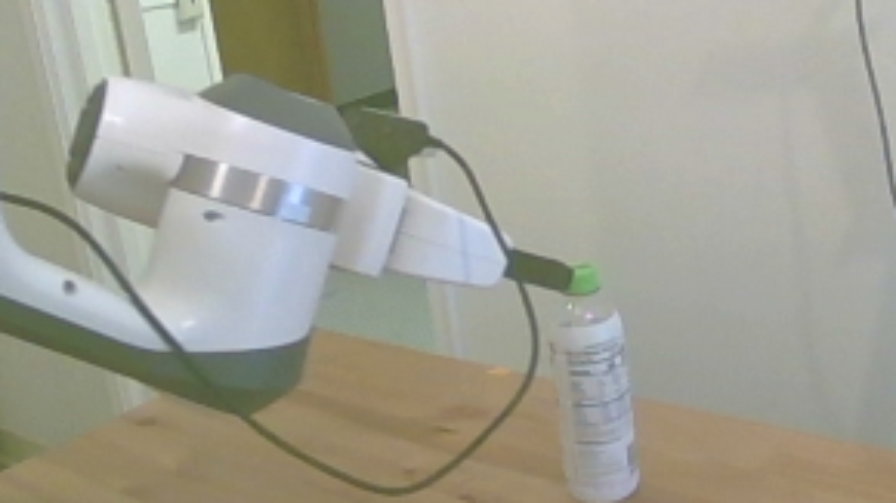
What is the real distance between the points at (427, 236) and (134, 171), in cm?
17.5
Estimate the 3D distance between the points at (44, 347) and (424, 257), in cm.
23.7
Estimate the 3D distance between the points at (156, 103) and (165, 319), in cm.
12.6
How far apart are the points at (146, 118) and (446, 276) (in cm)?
20.0
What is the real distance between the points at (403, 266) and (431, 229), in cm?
2.8
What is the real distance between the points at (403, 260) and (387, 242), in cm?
1.6
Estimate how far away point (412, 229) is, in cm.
73.6
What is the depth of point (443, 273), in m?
0.74
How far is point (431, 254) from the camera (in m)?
0.74
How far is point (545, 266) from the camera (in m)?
0.85
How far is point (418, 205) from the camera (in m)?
0.74
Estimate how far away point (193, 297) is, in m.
0.62
